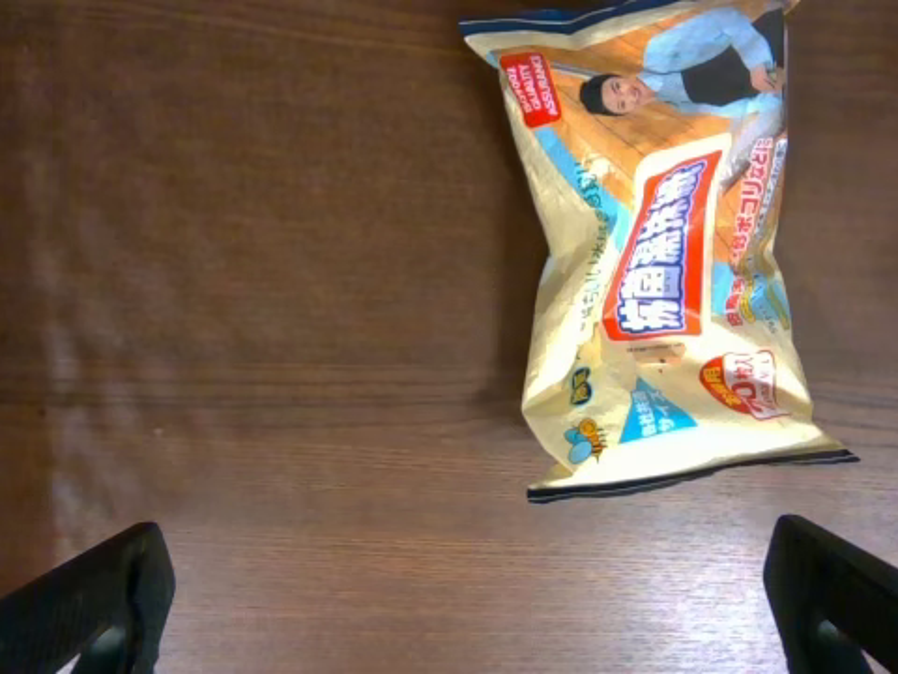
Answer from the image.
> Distance, please: fingertips to the snack packet at pixel (644, 81).
Roughly 19.4 centimeters
